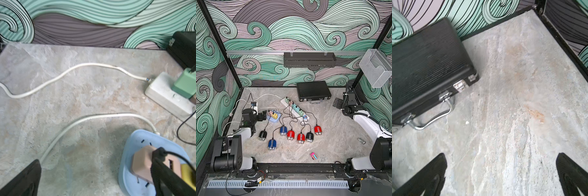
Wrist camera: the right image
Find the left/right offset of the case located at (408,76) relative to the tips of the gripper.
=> left 0.229 metres
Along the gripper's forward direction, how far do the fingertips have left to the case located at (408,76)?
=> 0.200 metres
